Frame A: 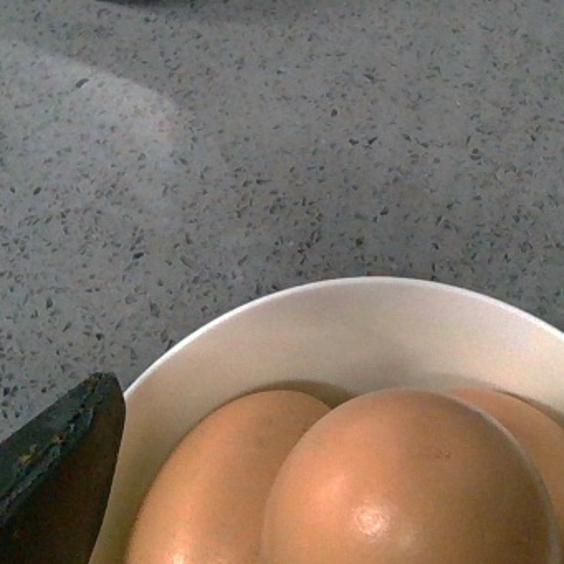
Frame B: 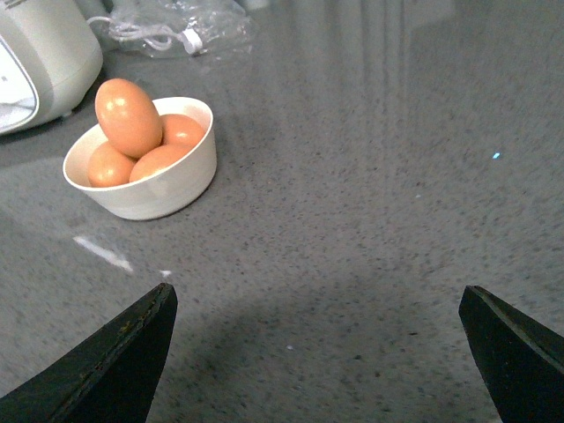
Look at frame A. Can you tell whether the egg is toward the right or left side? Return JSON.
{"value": "right"}
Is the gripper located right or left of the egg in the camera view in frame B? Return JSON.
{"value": "right"}
